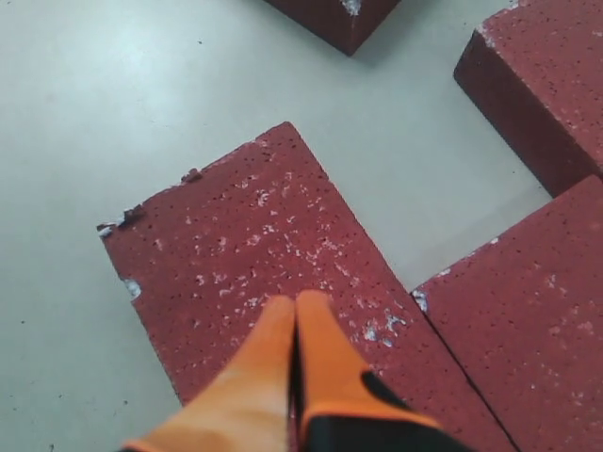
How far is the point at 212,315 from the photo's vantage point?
0.229 m

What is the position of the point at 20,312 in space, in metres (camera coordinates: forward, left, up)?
(0.281, 0.168, -0.064)

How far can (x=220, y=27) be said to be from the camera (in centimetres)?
33.8

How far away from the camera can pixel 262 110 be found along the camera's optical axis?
316 mm

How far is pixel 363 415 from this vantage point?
0.222ft

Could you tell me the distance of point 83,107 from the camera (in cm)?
32.2

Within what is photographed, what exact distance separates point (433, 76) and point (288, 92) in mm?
100

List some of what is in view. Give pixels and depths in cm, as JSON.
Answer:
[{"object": "flecked brick", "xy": [253, 254], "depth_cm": 23.7}]

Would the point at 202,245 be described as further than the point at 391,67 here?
No

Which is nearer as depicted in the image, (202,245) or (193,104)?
(202,245)

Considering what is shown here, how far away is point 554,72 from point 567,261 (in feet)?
0.351

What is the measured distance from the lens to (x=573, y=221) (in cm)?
23.8

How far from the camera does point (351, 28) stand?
301mm

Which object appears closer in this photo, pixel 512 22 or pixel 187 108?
pixel 512 22

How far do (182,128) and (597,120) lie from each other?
0.248 m

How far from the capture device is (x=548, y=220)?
238 millimetres

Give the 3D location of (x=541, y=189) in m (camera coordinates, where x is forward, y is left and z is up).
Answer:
(0.292, -0.150, 0.010)

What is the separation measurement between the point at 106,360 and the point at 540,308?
0.235 m
